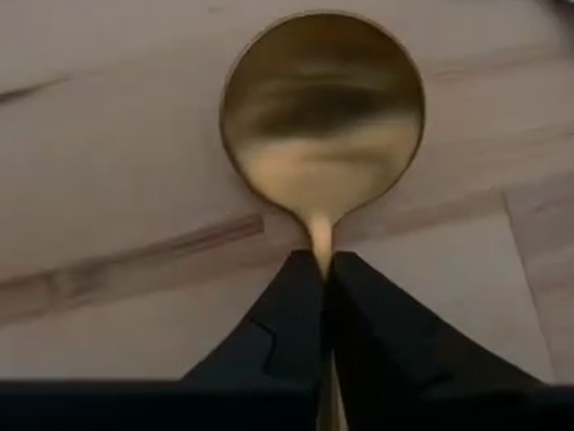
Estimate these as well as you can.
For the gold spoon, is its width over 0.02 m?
Yes
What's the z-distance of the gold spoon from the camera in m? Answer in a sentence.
Judging by eye, the gold spoon is 0.107 m from the camera.
